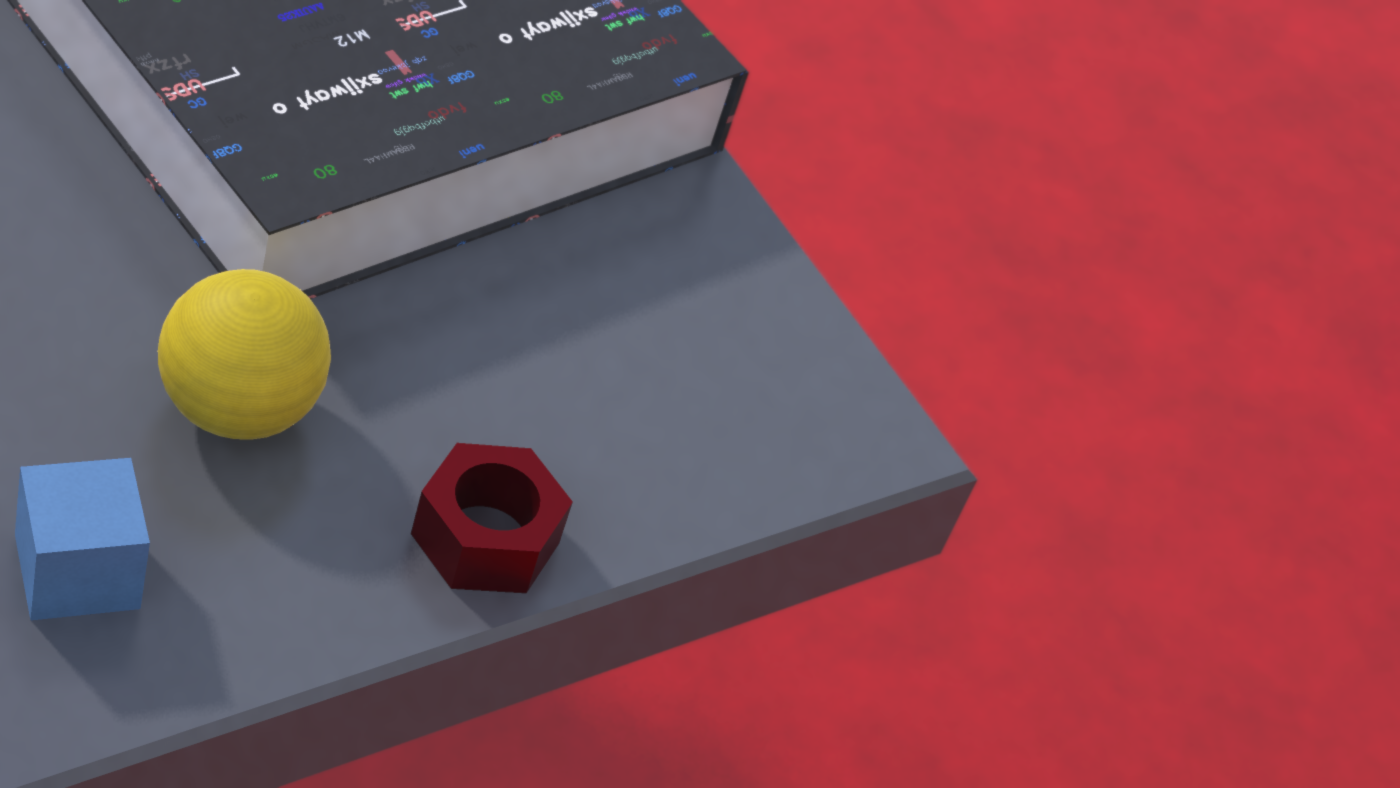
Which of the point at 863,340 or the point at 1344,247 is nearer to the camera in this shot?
the point at 863,340

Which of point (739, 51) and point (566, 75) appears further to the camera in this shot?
point (739, 51)

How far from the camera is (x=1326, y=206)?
1.74m

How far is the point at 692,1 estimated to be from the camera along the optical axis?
1.72 meters

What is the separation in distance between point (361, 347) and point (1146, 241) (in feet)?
3.89

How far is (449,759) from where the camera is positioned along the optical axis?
1280 millimetres

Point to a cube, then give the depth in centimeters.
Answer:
[81,538], 46.5 centimeters

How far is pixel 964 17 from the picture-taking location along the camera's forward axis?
1776 mm

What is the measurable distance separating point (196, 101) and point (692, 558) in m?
0.14

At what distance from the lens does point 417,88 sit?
1.824 feet

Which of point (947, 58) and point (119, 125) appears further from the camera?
point (947, 58)

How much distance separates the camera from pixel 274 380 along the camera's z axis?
493 millimetres

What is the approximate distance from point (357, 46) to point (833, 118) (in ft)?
3.70

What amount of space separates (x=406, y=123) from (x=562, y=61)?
0.04 metres

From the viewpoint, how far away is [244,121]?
53.7 centimetres

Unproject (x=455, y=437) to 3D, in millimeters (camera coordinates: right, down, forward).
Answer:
(-49, 9, 528)

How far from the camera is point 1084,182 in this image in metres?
1.69

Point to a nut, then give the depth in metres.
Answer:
(504,491), 0.514 metres

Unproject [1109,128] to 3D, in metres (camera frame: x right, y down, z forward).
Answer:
(0.272, -0.176, 1.734)
